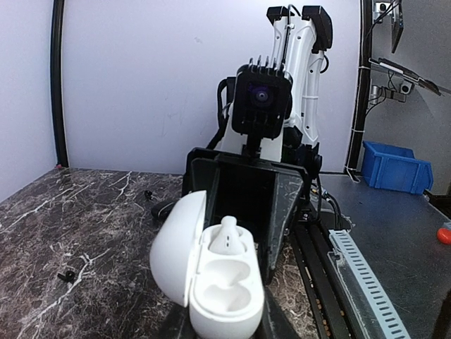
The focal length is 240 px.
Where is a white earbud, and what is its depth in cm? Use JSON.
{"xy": [226, 244], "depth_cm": 9.1}
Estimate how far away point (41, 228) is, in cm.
38.6
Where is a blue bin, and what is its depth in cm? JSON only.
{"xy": [390, 167], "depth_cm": 59.5}
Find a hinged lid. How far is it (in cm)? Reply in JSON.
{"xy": [176, 246], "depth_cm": 7.9}
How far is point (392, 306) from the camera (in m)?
0.24
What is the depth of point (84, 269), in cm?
31.0
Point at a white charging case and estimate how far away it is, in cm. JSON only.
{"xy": [220, 286], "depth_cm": 7.3}
